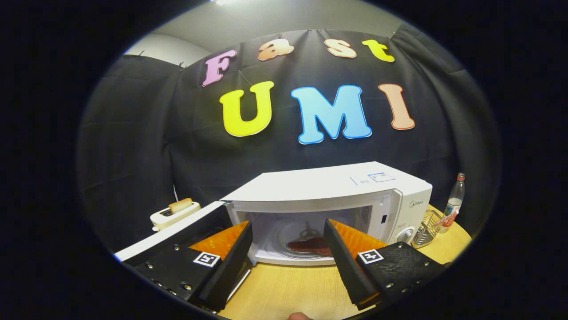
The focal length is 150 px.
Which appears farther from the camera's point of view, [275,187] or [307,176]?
[307,176]

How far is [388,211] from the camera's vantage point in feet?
0.61

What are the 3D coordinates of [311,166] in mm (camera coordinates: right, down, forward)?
(97, 2, 607)

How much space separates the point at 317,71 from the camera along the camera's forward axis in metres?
0.55

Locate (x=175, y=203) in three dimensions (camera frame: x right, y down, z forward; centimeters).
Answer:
(-37.6, 14.4, 36.1)

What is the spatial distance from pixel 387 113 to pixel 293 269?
0.76 m

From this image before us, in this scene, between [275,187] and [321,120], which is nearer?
[275,187]

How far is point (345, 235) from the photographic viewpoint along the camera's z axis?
0.11 m

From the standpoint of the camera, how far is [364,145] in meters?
0.55

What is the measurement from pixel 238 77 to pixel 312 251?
0.93m

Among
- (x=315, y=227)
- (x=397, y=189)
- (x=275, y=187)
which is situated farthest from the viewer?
(x=315, y=227)

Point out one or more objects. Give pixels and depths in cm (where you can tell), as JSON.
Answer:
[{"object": "wire basket", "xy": [426, 229]}, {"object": "white toaster", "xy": [173, 213], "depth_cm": 32.5}, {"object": "white microwave", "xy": [337, 186], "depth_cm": 23.4}, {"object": "wooden table", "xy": [293, 289]}, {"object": "clear bottle", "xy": [455, 200]}, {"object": "glass turntable", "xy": [284, 240]}]

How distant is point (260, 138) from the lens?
25.03 inches

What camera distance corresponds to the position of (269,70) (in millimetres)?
600

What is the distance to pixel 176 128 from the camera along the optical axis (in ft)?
2.22

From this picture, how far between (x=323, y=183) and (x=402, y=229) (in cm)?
18.2

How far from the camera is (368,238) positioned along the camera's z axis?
93mm

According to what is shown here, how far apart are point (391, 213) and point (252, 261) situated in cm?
33.6
